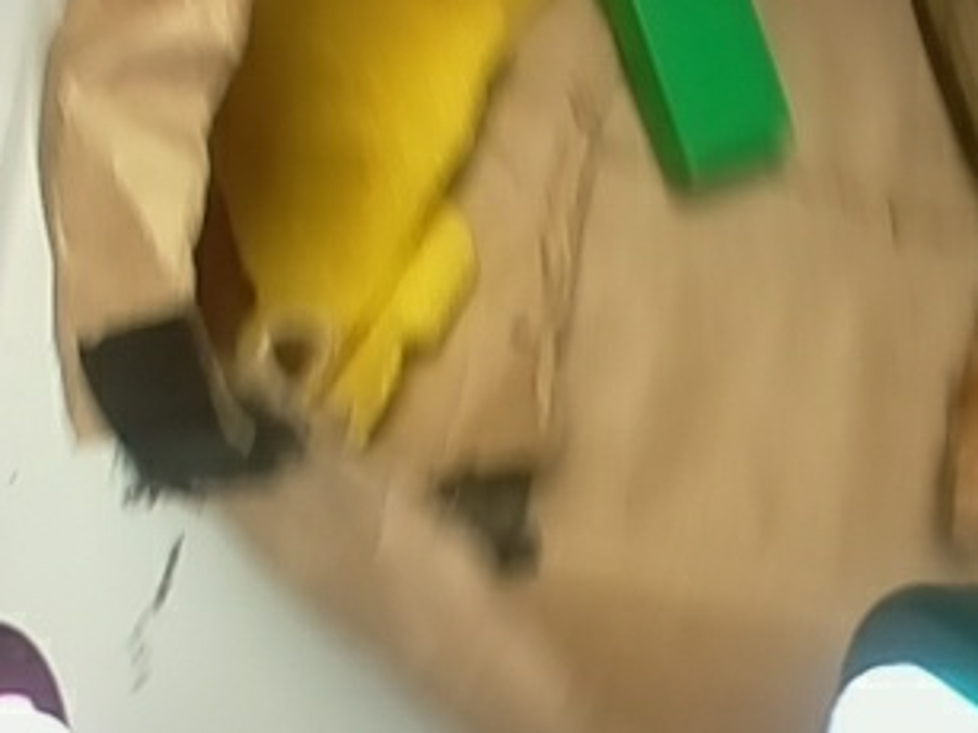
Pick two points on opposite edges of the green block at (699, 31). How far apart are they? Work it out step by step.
True size: about 3.2 cm
Edges: (623, 59), (756, 12)
Apparent size = sqrt((756 - 623)^2 + (59 - 12)^2) = 141 px
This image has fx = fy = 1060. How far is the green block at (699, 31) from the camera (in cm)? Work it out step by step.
Distance = focal length * true size / apparent size = 1060 * 3.2 / 141 = 24.1 cm
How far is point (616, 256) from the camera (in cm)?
24.9
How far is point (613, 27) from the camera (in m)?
0.252
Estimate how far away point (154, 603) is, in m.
0.250
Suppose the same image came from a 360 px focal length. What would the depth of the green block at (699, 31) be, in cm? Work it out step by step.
Distance = focal length * true size / apparent size = 360 * 3.2 / 141 = 8.2 cm
